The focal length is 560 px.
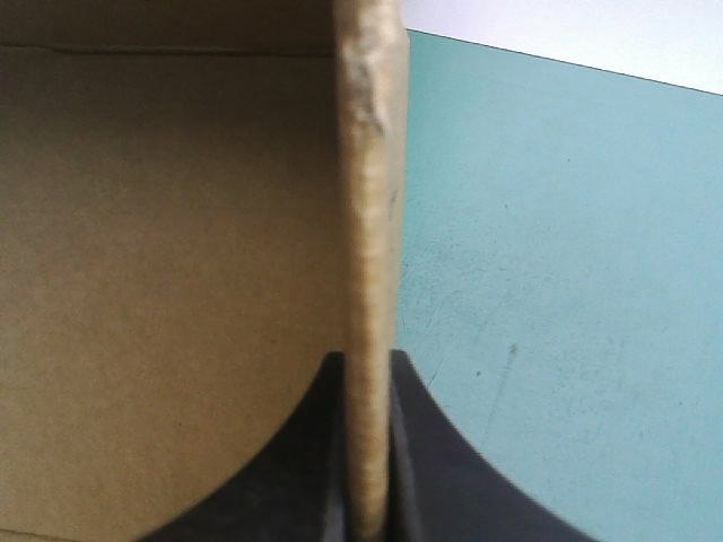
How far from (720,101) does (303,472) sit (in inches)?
26.99

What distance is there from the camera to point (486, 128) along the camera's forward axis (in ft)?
1.963

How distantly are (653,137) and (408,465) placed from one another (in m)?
0.604

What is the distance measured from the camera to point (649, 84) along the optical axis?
0.621 meters

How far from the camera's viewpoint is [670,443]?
435 mm

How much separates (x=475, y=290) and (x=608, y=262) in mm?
126

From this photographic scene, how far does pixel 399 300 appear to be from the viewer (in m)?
0.504

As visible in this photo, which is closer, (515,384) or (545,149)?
(515,384)

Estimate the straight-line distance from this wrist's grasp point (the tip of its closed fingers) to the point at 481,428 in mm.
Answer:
357

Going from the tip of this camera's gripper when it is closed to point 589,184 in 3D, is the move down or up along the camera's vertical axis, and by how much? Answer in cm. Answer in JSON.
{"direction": "up", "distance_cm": 9.2}

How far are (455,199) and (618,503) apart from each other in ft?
0.953

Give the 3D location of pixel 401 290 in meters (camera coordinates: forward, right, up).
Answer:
(0.509, 0.038, -0.042)

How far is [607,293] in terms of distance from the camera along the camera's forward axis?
1.636 feet

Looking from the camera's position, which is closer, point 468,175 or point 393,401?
point 393,401

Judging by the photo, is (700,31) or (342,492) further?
(700,31)

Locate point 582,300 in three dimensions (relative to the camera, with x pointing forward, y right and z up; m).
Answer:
(0.496, 0.197, -0.050)

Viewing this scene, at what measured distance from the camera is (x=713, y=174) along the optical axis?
0.556 meters

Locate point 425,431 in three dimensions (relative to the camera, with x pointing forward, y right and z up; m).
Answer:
(0.087, 0.010, -0.029)

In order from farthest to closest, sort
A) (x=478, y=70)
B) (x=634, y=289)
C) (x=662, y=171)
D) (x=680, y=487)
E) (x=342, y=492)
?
1. (x=478, y=70)
2. (x=662, y=171)
3. (x=634, y=289)
4. (x=680, y=487)
5. (x=342, y=492)

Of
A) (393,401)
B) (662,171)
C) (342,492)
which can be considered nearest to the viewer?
(342,492)

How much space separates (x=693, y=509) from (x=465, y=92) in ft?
1.450

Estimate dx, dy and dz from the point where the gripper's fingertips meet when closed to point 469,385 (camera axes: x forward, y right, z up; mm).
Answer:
(342, 89, -85)

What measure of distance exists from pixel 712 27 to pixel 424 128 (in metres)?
0.343

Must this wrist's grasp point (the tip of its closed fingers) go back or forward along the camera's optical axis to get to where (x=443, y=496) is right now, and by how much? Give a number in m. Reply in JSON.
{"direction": "back", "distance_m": 0.053}

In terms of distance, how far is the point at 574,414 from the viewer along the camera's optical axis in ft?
1.471

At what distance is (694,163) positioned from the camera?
1.852 feet

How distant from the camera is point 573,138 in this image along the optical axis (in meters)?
0.587
